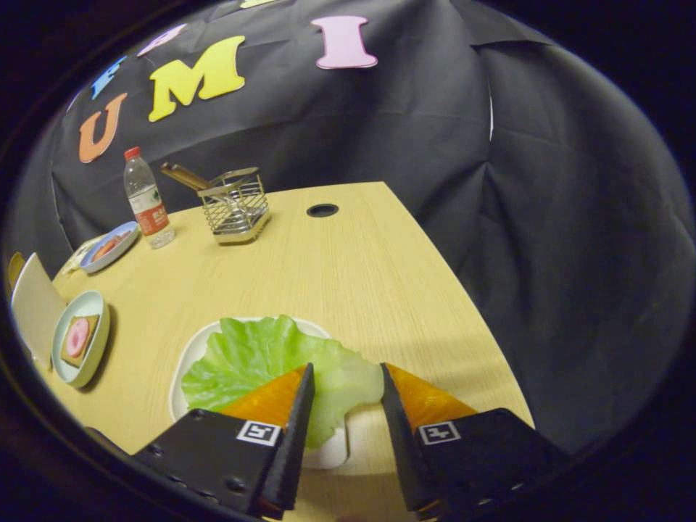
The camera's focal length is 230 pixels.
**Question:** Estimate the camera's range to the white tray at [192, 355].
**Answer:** It's roughly 6.0 inches from the lens.

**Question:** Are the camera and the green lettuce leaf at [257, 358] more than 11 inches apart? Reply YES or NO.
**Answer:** NO

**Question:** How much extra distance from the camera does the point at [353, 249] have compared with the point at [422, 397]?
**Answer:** Approximately 8.0 inches.

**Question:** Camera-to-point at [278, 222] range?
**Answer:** Somewhere near 15.4 inches.

